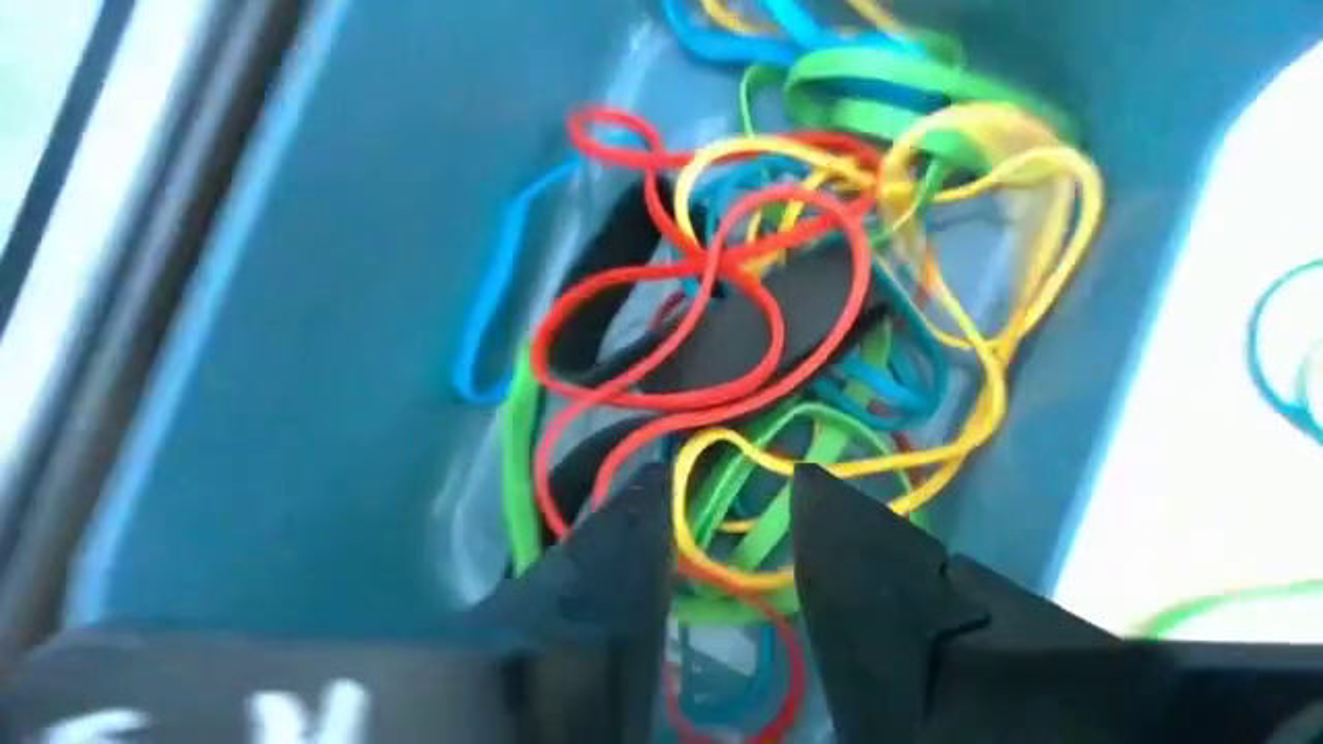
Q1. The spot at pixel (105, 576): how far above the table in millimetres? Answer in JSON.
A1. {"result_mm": 72}

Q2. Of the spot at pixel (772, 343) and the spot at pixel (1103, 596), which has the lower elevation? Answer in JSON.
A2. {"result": "spot at pixel (1103, 596)"}

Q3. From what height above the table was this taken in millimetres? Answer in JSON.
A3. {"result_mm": 164}

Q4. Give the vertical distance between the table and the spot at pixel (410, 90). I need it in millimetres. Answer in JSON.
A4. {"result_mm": 52}

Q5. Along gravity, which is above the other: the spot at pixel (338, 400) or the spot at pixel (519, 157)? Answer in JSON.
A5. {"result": "spot at pixel (338, 400)"}

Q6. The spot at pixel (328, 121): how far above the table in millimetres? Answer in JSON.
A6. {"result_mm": 65}

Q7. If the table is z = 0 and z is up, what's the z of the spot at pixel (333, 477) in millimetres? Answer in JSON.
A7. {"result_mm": 36}

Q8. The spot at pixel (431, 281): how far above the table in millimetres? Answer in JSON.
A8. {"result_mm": 27}

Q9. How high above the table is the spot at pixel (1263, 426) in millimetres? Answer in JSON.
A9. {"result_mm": 0}

